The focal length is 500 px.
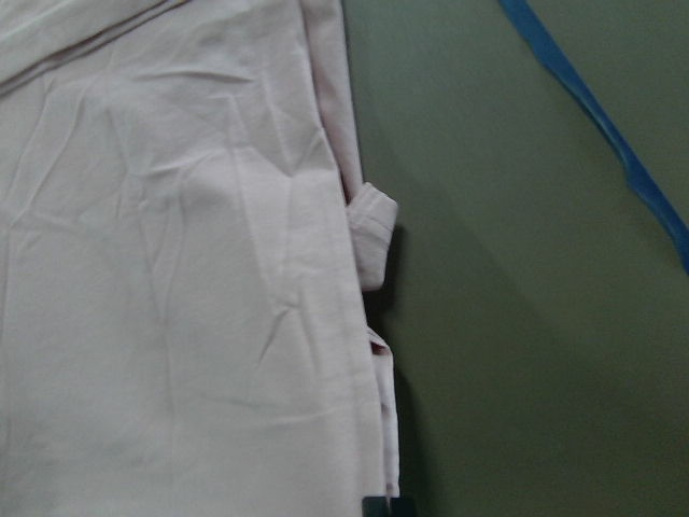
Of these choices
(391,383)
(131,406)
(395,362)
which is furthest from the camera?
(131,406)

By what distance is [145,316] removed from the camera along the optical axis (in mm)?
266

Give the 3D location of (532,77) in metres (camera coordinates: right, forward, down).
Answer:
(0.083, 0.221, -0.080)

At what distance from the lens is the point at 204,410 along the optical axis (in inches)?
9.78

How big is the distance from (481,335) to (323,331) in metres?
0.072

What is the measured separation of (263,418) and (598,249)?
16.8 centimetres

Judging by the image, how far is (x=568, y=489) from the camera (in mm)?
219

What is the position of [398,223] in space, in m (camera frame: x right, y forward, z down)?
(0.025, 0.236, -0.016)

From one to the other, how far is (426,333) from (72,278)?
19.8 centimetres

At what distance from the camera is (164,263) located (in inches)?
10.33

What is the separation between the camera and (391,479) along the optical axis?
0.190m

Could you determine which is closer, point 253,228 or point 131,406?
point 253,228

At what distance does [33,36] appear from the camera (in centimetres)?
28.4

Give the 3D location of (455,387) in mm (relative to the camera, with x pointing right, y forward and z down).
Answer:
(51, 230, 60)

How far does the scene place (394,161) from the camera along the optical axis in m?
0.236

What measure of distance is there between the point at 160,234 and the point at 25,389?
12.5 cm

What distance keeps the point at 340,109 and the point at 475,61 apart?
0.066 metres

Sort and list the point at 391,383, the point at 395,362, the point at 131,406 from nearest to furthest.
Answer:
the point at 391,383 → the point at 395,362 → the point at 131,406

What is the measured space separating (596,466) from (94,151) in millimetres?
295

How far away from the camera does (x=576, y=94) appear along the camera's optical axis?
216 mm

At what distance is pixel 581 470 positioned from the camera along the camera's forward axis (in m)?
0.217

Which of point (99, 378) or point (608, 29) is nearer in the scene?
point (608, 29)

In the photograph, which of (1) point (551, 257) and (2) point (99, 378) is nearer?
(1) point (551, 257)
